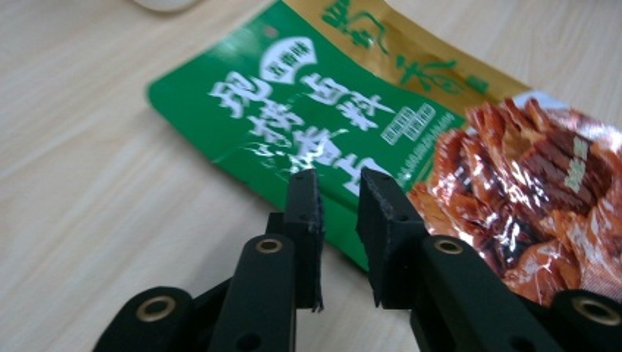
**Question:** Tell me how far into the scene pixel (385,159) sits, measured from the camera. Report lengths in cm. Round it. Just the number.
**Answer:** 15

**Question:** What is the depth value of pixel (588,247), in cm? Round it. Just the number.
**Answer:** 14

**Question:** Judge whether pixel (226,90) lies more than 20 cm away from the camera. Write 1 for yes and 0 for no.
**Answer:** 0

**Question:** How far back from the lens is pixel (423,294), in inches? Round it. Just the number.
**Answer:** 3

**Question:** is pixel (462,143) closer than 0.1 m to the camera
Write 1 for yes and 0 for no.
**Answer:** 0

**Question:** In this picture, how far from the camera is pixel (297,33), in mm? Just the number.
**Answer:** 187

